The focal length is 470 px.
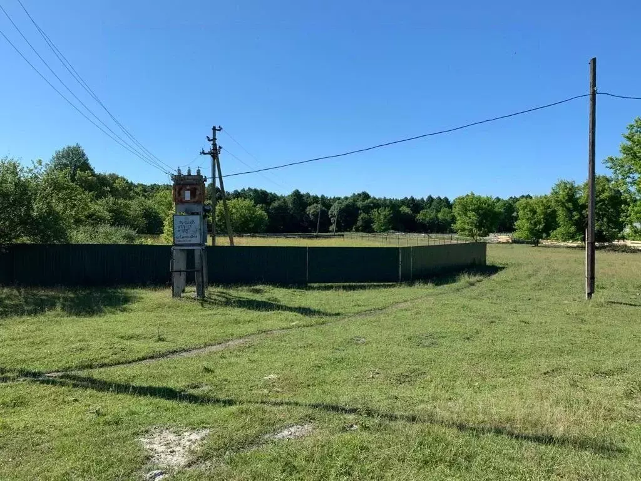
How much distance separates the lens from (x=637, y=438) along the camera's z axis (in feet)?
14.1

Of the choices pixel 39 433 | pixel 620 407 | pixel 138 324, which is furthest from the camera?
pixel 138 324

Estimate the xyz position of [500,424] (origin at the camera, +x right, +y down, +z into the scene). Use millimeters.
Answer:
(1722, 1764, 4520)

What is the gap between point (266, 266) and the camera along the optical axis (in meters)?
19.3

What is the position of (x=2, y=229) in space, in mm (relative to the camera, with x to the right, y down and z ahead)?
(-10755, -371, 15992)

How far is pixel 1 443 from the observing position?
3.99 m

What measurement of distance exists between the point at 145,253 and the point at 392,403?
599 inches

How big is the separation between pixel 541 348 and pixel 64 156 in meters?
81.5

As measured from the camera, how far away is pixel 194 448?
154 inches

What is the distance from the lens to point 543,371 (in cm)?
716

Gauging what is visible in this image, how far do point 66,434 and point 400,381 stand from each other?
4097 mm

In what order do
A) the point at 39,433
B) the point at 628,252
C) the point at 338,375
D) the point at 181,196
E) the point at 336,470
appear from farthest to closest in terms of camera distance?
the point at 628,252
the point at 181,196
the point at 338,375
the point at 39,433
the point at 336,470

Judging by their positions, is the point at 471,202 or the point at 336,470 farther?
the point at 471,202

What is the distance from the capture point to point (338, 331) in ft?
34.0

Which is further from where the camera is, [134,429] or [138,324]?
[138,324]

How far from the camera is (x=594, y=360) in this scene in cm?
791

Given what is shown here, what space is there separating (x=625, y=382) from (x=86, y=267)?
17310mm

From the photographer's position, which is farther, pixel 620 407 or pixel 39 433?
pixel 620 407

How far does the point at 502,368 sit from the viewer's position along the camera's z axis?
7328mm

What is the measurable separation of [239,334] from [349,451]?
6462mm

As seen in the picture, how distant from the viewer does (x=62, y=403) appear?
5.27m

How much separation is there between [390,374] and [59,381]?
4491 millimetres

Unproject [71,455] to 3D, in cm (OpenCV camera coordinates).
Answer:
(-197, 170, 374)
